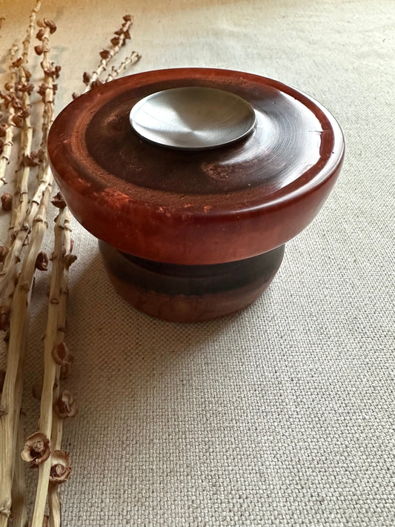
From the camera's point of view, which is nearer: the bowl's pedestal base at (x=189, y=284) or the dried twig at (x=123, y=66)?
The bowl's pedestal base

How far back from the lens is the turned wooden bowl at (x=195, y=193) in cm?
18.5 centimetres

distance from camera to the polished metal insert at (x=192, y=118) in cm?
21.6 centimetres

Compute the norm of the vector from the dried twig at (x=123, y=66) to the polished metal insert at (x=192, y=118). Answer in cm.
16.3 centimetres

I need the length of the polished metal insert at (x=192, y=118). Answer in cm.
3.8 centimetres

